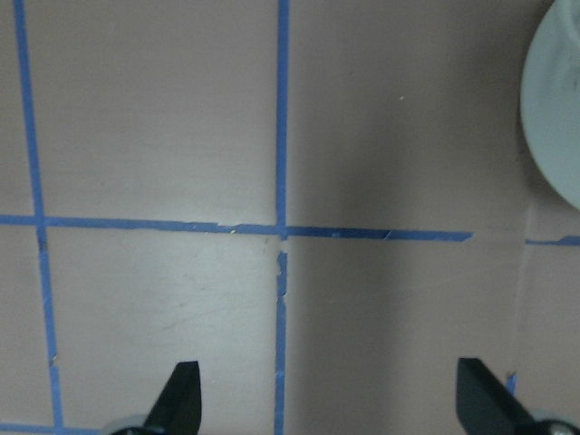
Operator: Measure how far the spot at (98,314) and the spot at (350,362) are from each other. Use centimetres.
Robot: 27.1 centimetres
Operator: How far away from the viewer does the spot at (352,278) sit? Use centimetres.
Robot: 42.4 centimetres
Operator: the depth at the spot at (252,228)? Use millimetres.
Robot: 416 millimetres
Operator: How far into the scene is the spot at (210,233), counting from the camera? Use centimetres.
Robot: 42.0 centimetres
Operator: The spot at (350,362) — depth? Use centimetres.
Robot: 44.3 centimetres
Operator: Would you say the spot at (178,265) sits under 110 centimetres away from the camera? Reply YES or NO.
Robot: YES
